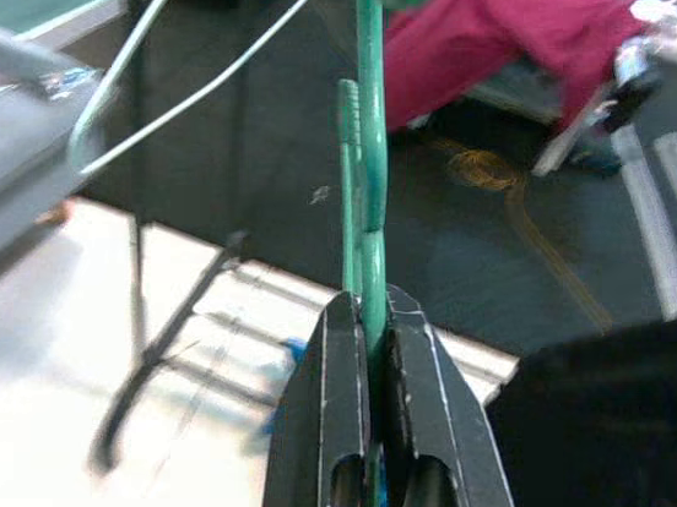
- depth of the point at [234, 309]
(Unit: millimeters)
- 976 millimeters
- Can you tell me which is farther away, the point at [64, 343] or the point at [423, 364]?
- the point at [64, 343]
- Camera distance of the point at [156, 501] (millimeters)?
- 747 millimeters
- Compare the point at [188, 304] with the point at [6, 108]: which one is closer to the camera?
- the point at [6, 108]
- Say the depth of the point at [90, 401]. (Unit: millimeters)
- 808 millimeters
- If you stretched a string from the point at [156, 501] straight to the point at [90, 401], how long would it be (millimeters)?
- 196 millimeters
